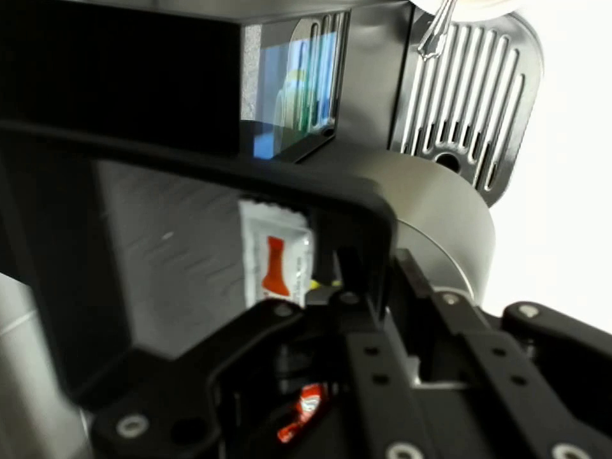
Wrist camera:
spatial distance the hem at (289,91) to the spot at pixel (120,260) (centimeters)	not found
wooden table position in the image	wooden table not found
nearer the camera, the spot at pixel (335,86) or the spot at pixel (248,287)	spot at pixel (248,287)
